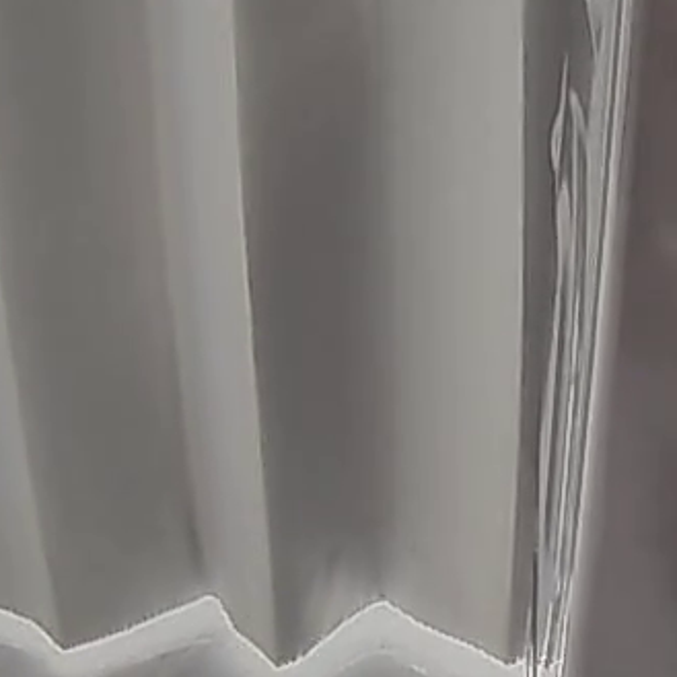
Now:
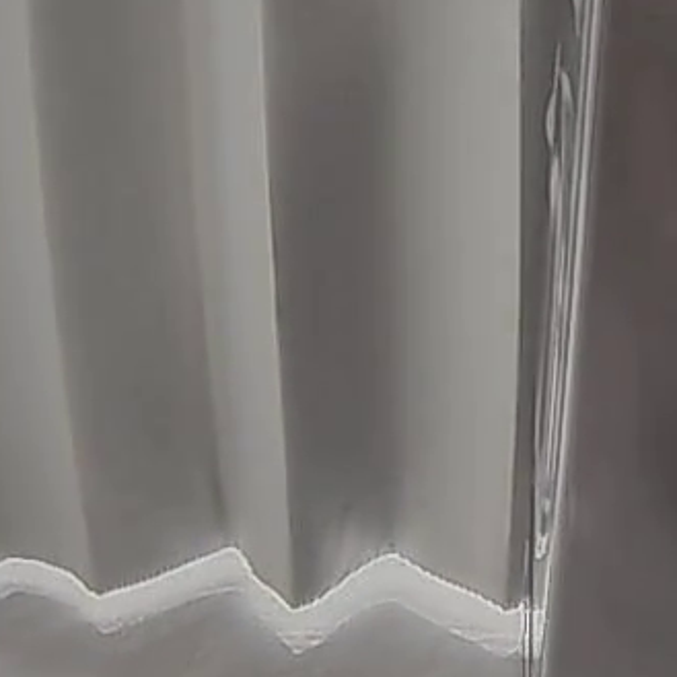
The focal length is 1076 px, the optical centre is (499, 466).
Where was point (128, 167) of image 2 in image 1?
[90, 190]
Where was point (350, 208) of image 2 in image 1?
[334, 235]
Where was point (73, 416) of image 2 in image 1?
[34, 461]
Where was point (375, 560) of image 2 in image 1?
[364, 611]
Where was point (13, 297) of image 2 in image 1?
out of view
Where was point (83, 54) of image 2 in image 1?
[38, 66]
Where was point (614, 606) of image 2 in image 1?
out of view
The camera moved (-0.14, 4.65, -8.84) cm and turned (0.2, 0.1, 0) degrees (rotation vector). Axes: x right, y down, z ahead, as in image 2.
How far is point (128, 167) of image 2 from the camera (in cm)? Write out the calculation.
In image 1: (90, 190)
Lens distortion: too large to triangulate
Depth by eye ≈ 92.4 cm
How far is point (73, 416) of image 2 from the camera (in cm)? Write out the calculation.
In image 1: (34, 461)
Lens distortion: too large to triangulate
Depth by eye ≈ 99.4 cm
